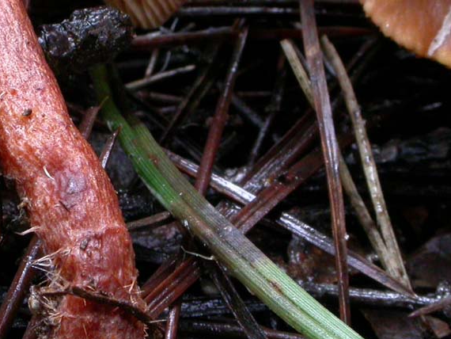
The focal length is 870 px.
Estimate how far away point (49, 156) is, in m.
0.09
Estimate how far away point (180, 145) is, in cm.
12.4
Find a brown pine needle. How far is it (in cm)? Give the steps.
Pixel: (369, 165)
Edge pixels: (324, 36), (407, 286)
Size in pixels = sqrt((407 - 324)^2 + (286 - 36)^2) = 263 px
Real size ≈ 3.5 cm
Distance = focal length * real size / size in pixels = 870 * 3.5 / 263 = 11.6 cm
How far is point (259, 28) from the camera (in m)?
0.13
